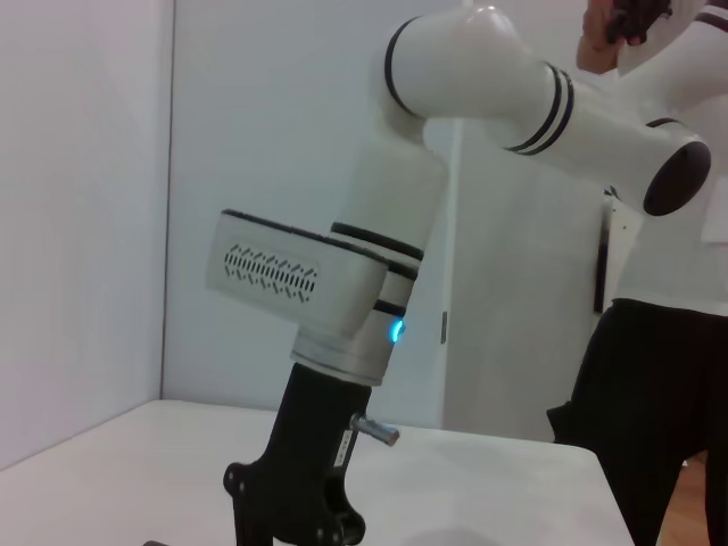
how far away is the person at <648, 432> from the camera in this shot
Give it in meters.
0.945 m
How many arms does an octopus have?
Eight arms.
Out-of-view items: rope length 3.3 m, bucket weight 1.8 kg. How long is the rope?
The rope is 3.3 m long.
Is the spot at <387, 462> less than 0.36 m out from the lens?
No
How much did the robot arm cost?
Can't tell from the photo.
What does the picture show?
A white robot arm with a black attachment at its end reaches over a white table, with a person in dark trousers standing at the right.
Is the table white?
Yes, it's white.
